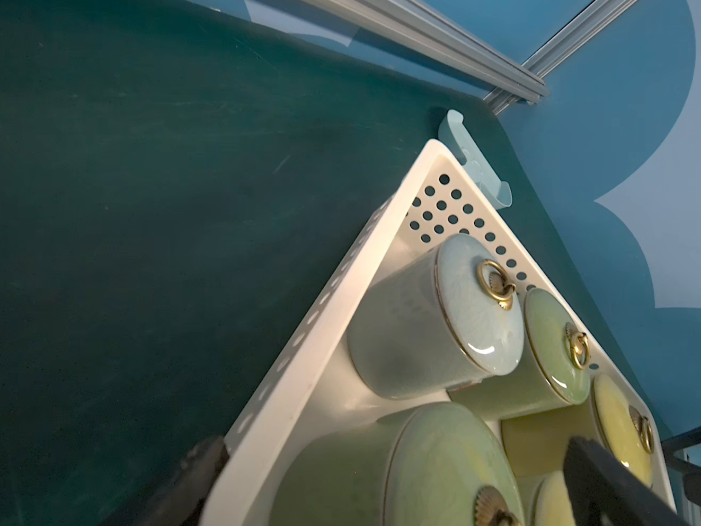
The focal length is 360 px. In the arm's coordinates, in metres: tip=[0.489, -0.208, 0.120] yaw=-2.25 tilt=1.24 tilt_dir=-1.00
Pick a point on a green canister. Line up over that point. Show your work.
Green canister: pixel (547, 382)
Where the gripper would land: (239, 478)
Gap right in the picture ≈ 0.138 m
Gap up in the picture ≈ 0.047 m
Picture right, in the arm's axes = (cos(yaw), sin(yaw)) = (cos(-2.25), sin(-2.25)) = (-0.628, -0.778)
Picture up, in the arm's axes = (-sin(yaw), cos(yaw)) = (0.778, -0.628)
Move = gap right × picture right + gap up × picture up = 0.138 × (-0.628, -0.778) + 0.047 × (0.778, -0.628) = (-0.050, -0.137) m
New position = tip + move = (0.489, -0.208) + (-0.050, -0.137) = (0.439, -0.345) m
Distance to move = √((-0.050)² + (-0.137)²) = 0.146 m
Lined up to begin with (within 0.02 m)? 0.146 ≥ 0.02, so no
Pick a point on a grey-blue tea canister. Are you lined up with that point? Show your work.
Grey-blue tea canister: pixel (437, 323)
Where the gripper would land: (239, 478)
Gap right in the picture ≈ 0.053 m
Gap up in the picture ≈ 0.060 m
Picture right, in the arm's axes = (cos(yaw), sin(yaw)) = (cos(-2.25), sin(-2.25)) = (-0.628, -0.778)
Picture up, in the arm's axes = (-sin(yaw), cos(yaw)) = (0.778, -0.628)
Move = gap right × picture right + gap up × picture up = 0.053 × (-0.628, -0.778) + 0.060 × (0.778, -0.628) = (0.013, -0.079) m
New position = tip + move = (0.489, -0.208) + (0.013, -0.079) = (0.502, -0.287) m
Distance to move = √(0.013² + (-0.079)²) = 0.080 m
Lined up (within 0.02 m)? 0.080 ≥ 0.02, so no
